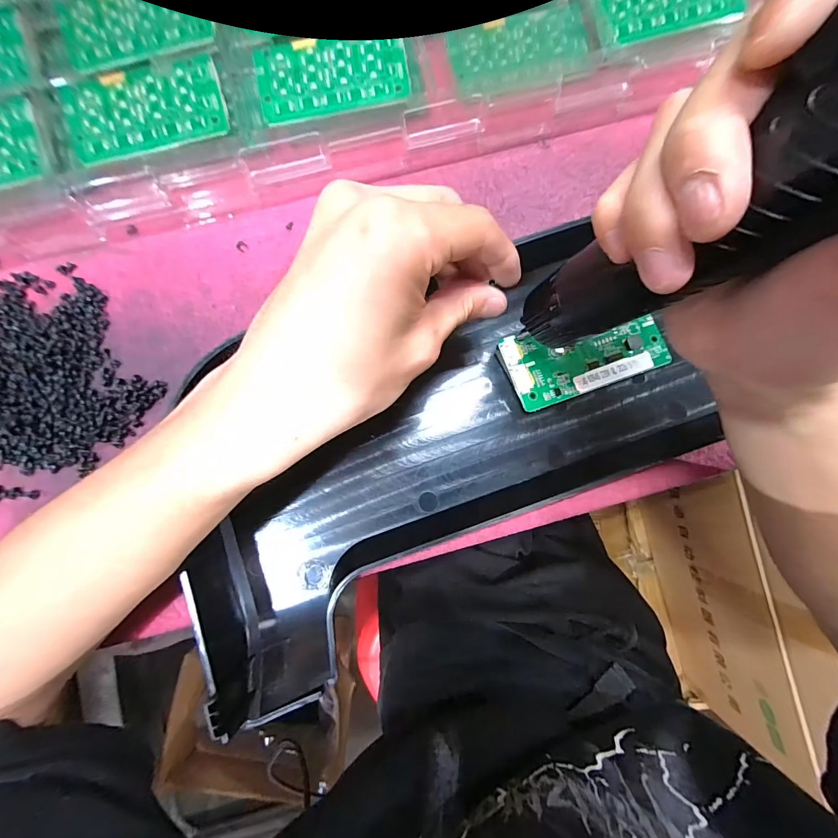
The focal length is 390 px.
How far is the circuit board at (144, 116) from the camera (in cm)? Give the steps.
Endpoints: (64, 130), (222, 92)
Physical size ≈ 9.9 cm
Size in the image = √((222 - 64)² + (130 - 92)²) = 163 px
Distance = focal length · physical size / size in the image = 390 · 9.9 / 163 = 23.7 cm
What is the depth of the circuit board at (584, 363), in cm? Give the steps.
Endpoints: (508, 378), (657, 325)
Physical size ≈ 9.6 cm
Size in the image = √((657 - 508)² + (378 - 325)²) = 158 px
Distance = focal length · physical size / size in the image = 390 · 9.6 / 158 = 23.7 cm
